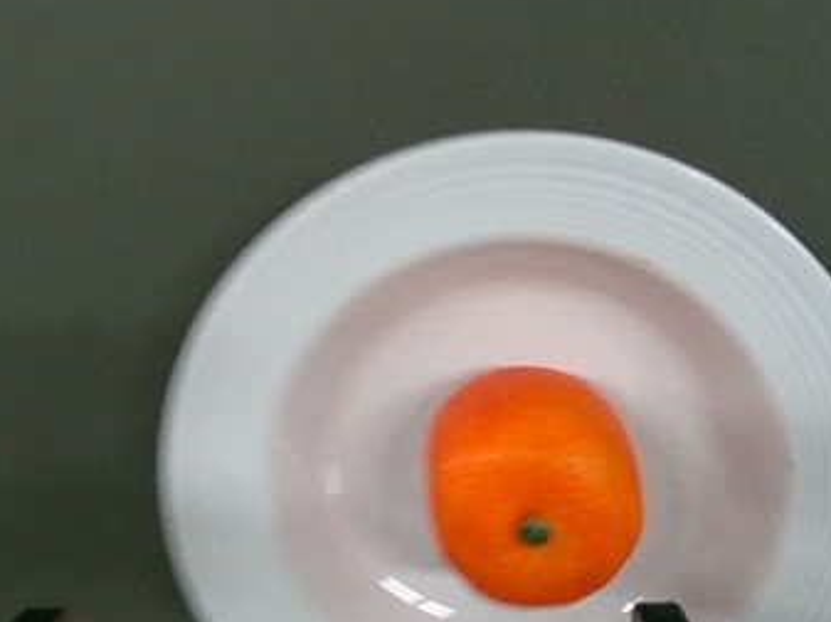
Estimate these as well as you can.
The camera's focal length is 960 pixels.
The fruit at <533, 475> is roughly 5.7 centimetres across.
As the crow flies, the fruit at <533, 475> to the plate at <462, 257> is 6.8 centimetres.
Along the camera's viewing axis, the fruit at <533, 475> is 25.5 centimetres out.
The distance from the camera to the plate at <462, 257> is 28.4 centimetres.
